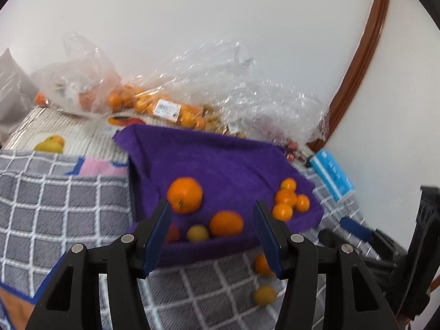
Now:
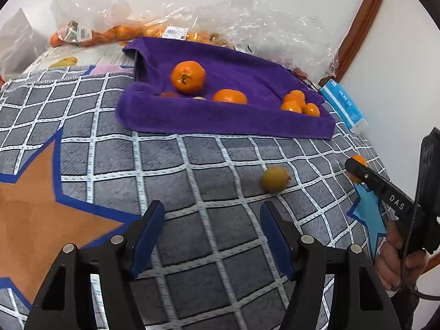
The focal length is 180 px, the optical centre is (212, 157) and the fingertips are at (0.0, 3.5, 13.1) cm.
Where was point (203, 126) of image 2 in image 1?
[203, 258]
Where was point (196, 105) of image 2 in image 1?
[196, 249]
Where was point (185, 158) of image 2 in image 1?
[189, 292]
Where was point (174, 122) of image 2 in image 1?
[177, 260]
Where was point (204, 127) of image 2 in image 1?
[203, 259]
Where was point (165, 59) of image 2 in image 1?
[158, 155]
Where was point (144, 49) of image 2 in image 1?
[136, 150]
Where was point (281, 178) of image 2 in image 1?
[270, 297]
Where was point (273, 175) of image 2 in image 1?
[263, 295]
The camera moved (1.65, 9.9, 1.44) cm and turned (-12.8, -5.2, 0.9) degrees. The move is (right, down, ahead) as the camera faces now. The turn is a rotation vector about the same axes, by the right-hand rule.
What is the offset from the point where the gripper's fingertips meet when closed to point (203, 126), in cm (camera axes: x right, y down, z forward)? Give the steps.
In image 1: (203, 258)
Lens distortion: too large to triangulate
Depth ~ 17.7 cm
Right of the camera = (x - centre x) * depth / focal length = (203 - 212) * 17.7 / 180 = -0.9 cm
Down from the camera = (y - centre y) * depth / focal length = (126 - 157) * 17.7 / 180 = -3.0 cm
Offset = (right, down, depth) - fingertips = (-0.9, -3.0, 17.7) - (0.0, 3.5, 13.1) = (-0.9, -6.5, 4.6) cm
Would the fingertips close on that exact spot? no
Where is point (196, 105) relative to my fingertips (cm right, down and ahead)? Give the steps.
In image 1: (196, 249)
Lens distortion: too large to triangulate
Depth ~ 16.0 cm
Right of the camera ~ -1.5 cm
Down from the camera ~ -4.8 cm
Offset = (right, down, depth) - fingertips = (-1.5, -4.8, 16.0) - (0.0, 3.5, 13.1) = (-1.5, -8.3, 2.9) cm
Would the fingertips close on that exact spot? no
